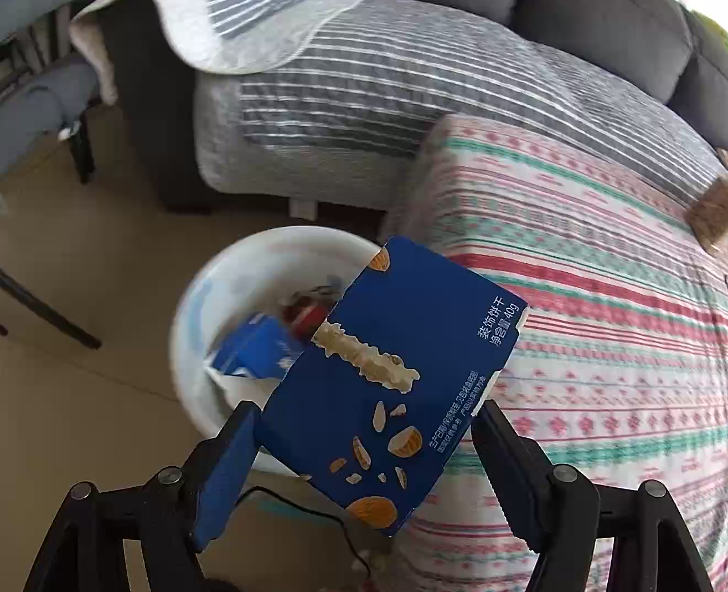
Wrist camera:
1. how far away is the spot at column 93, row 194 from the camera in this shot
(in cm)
~68.5 cm
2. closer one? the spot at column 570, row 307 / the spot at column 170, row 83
the spot at column 570, row 307
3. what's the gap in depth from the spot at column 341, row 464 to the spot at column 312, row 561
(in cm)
~27.7 cm
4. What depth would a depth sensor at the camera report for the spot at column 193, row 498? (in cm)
~6.3 cm
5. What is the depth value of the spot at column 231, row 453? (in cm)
~8.5 cm
